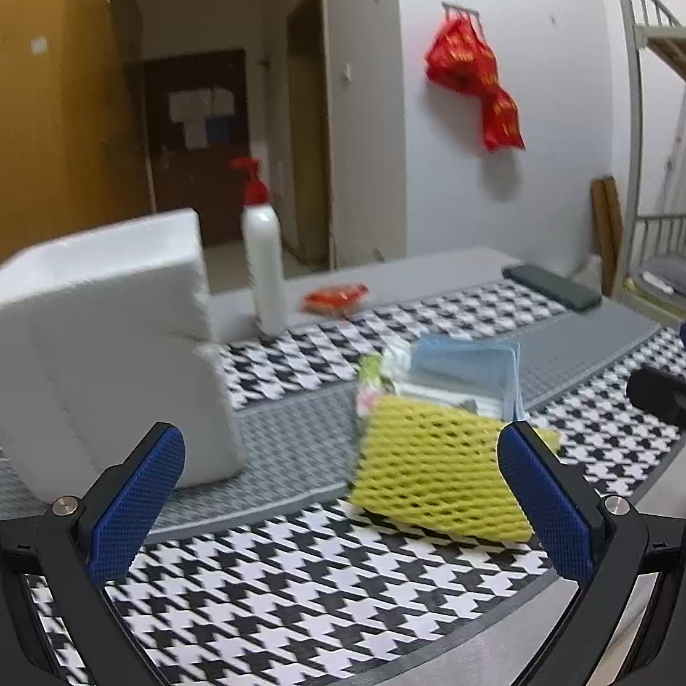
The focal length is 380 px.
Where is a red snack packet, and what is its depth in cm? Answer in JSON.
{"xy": [338, 298], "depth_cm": 47.0}
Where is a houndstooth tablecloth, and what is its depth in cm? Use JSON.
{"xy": [312, 569], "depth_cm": 18.0}
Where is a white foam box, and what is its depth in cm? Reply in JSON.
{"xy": [91, 354], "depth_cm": 17.3}
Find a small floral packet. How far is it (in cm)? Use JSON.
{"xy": [371, 378], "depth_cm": 29.6}
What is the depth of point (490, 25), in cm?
122.4
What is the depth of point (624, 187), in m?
1.80
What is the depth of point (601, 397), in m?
0.29
